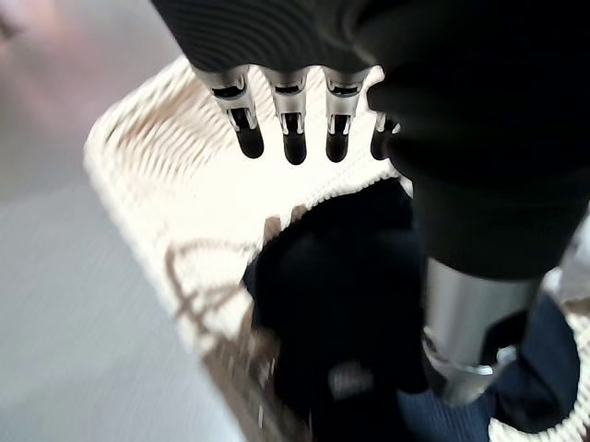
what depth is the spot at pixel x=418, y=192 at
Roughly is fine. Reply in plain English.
The camera is separated from the spot at pixel x=418, y=192 by 6 cm.
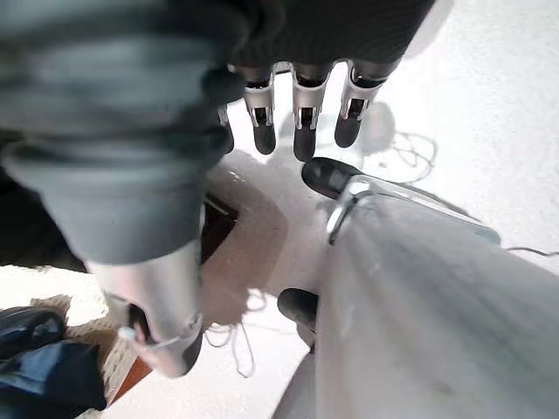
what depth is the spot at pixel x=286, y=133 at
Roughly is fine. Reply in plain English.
The camera is separated from the spot at pixel x=286, y=133 by 57 cm.
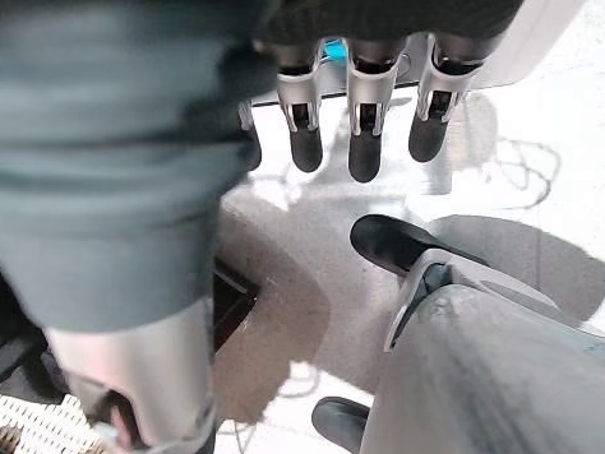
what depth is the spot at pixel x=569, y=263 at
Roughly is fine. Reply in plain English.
The camera is separated from the spot at pixel x=569, y=263 by 54 cm.
